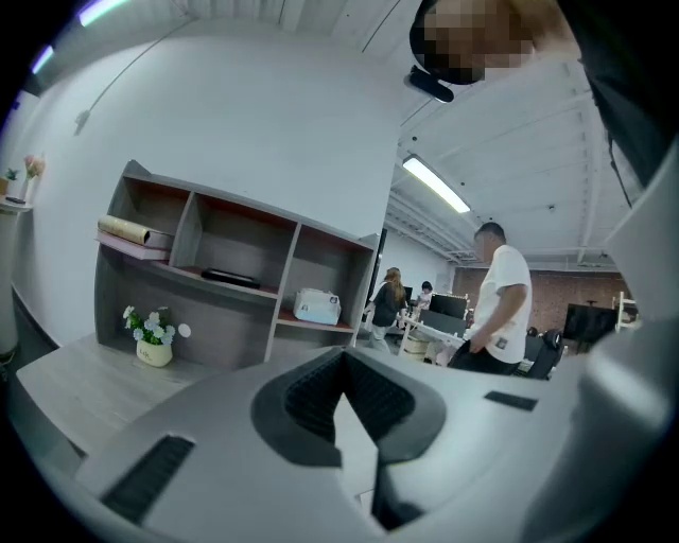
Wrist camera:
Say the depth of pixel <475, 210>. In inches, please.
~86.5 in
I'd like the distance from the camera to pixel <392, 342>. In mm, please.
~3415 mm
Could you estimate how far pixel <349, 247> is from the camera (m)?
~0.544 m
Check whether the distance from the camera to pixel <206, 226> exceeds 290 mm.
yes
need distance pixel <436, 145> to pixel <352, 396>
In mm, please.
~2245 mm
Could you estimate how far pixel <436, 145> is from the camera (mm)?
~1361 mm
